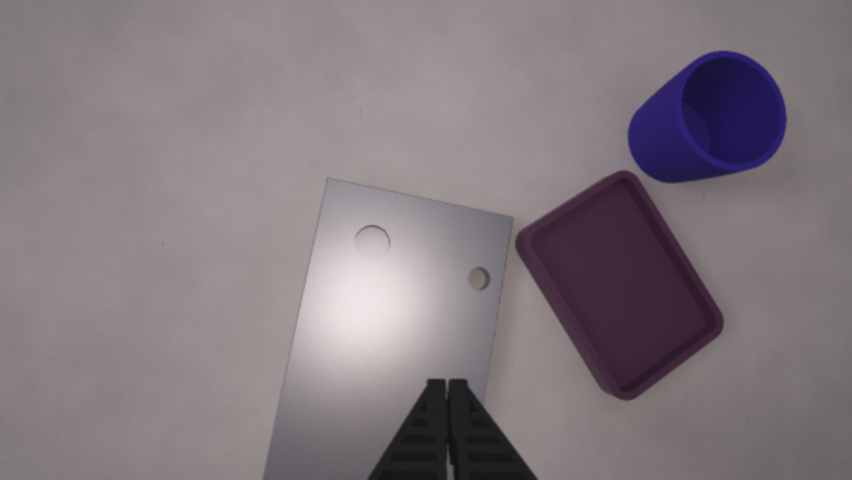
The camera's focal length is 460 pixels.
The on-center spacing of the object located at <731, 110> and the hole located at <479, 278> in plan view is 0.135 m.
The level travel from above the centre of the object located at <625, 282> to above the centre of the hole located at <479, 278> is 0.075 m.
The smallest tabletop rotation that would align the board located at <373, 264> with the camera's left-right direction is 80 degrees.
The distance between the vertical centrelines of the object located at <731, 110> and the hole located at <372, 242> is 0.173 m.
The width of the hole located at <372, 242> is 0.017 m.
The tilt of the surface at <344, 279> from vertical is 90 degrees.
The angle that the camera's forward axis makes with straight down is 10 degrees.
